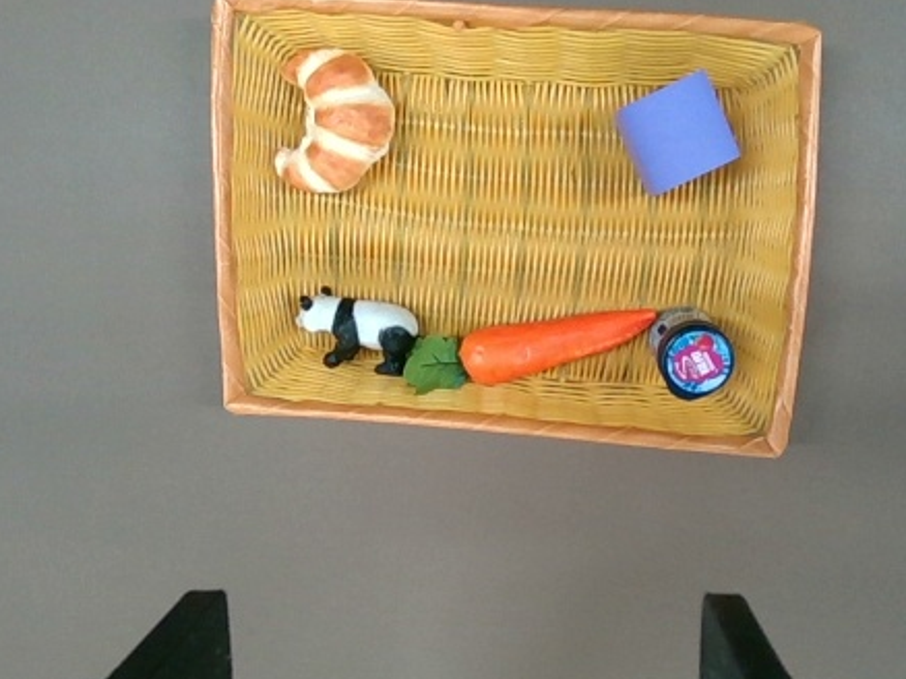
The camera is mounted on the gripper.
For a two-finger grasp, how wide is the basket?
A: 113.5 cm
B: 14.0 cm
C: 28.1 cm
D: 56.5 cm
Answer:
C
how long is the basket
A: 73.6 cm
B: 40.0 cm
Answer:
B
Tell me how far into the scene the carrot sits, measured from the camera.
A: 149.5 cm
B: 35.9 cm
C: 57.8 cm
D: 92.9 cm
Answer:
C
